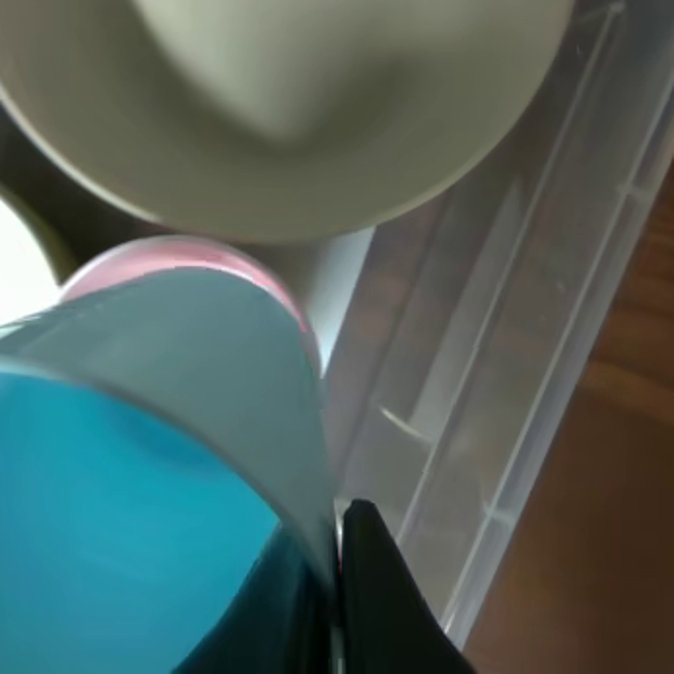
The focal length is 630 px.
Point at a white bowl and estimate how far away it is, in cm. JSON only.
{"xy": [263, 107], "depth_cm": 24.1}
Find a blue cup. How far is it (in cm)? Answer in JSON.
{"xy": [26, 507], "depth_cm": 12.5}
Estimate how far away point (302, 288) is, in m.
0.268
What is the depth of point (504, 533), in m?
0.153
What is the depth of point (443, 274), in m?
0.276
